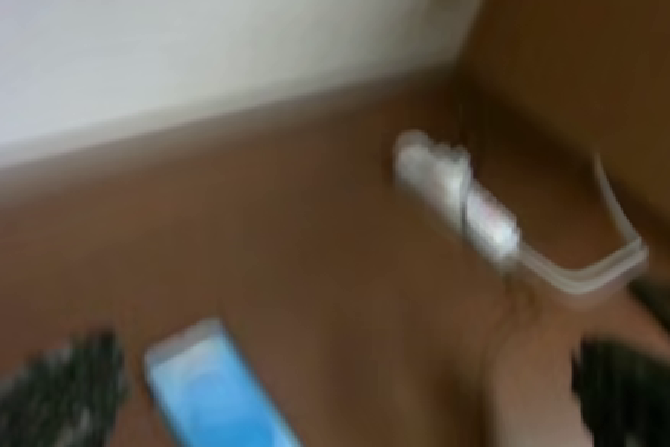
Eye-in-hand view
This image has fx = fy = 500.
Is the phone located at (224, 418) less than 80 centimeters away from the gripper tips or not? Yep
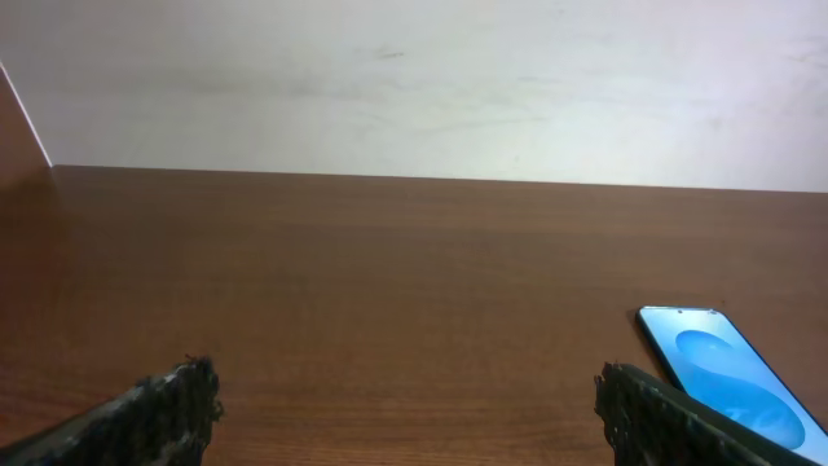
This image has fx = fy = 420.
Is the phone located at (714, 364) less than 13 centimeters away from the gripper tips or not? Nope
